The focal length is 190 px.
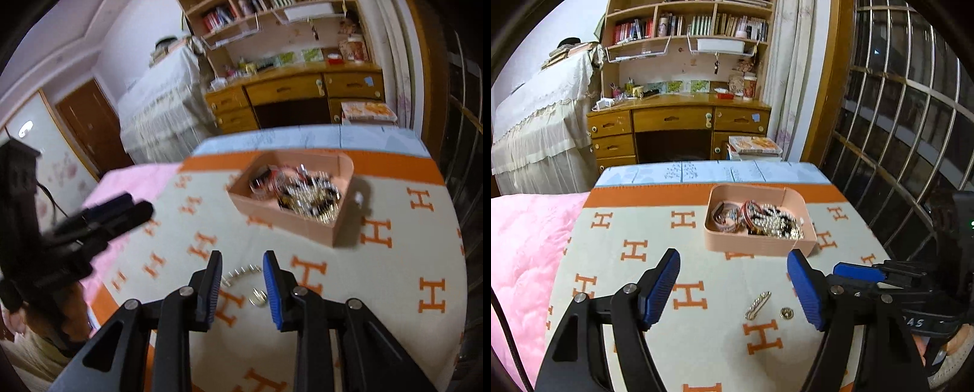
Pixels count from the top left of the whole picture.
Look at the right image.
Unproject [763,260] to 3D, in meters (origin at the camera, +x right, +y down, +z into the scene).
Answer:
(0.051, 0.090, 0.287)

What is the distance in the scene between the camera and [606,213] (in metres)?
0.324

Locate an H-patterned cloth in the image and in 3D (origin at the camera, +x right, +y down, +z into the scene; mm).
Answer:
(678, 356), at (-64, 183, 162)

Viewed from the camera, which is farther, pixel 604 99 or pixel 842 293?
pixel 604 99

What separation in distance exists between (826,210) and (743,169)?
24.6 cm

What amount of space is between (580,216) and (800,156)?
1073mm

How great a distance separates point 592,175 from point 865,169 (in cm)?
167.8

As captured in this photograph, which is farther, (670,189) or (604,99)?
(604,99)

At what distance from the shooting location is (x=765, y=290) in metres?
0.246

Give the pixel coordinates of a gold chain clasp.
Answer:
(758,304)

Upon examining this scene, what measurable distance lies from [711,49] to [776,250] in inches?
49.03

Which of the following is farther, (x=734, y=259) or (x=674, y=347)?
(x=734, y=259)

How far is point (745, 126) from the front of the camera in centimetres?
106.6

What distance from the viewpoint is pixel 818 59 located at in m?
0.686

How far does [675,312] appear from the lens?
0.684ft

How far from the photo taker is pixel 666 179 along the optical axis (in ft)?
1.426

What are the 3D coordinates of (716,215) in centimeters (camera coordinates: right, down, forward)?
(-2.6, 1.9, 33.3)

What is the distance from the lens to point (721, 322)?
20.6cm

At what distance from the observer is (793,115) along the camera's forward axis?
98.7 cm
